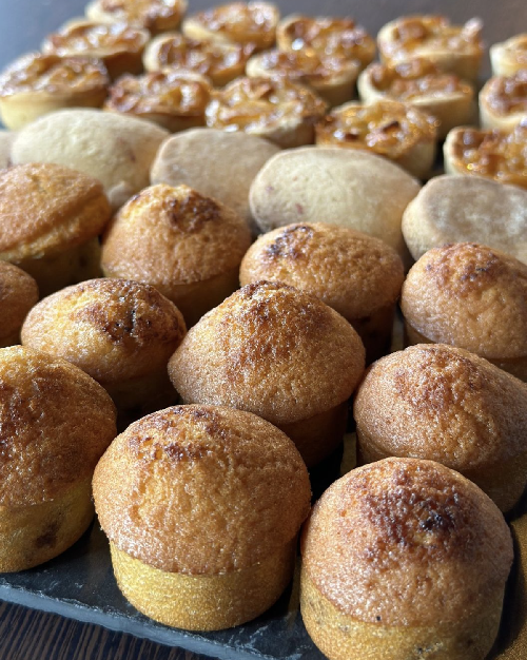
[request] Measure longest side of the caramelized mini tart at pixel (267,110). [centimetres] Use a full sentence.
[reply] At its longest, the caramelized mini tart at pixel (267,110) measures roughly 4.2 cm.
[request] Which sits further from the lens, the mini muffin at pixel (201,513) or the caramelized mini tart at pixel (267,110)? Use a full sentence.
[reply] In terms of distance to the camera, between the caramelized mini tart at pixel (267,110) and the mini muffin at pixel (201,513) the larger belongs to the caramelized mini tart.
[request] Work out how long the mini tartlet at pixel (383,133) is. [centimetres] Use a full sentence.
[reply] The longest visible dimension of the mini tartlet at pixel (383,133) is 4.2 cm.
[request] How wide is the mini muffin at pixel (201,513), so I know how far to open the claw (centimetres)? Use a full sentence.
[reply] Side to side, the width of the mini muffin at pixel (201,513) is about 5.0 cm.
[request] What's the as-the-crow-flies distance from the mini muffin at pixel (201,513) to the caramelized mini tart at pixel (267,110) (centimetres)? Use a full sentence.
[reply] The real-world distance between the mini muffin at pixel (201,513) and the caramelized mini tart at pixel (267,110) is approximately 19.7 cm.
